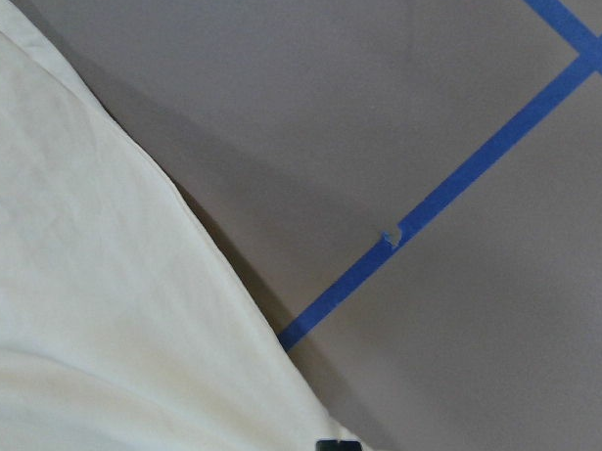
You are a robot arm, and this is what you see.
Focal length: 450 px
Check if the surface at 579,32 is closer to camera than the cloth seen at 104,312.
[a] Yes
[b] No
a
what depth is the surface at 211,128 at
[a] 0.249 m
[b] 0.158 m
a
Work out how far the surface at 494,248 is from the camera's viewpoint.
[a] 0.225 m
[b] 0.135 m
a
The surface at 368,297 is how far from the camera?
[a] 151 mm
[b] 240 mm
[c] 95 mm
b
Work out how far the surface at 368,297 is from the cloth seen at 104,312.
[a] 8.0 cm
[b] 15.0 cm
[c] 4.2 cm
b
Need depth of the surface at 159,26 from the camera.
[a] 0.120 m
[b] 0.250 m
b
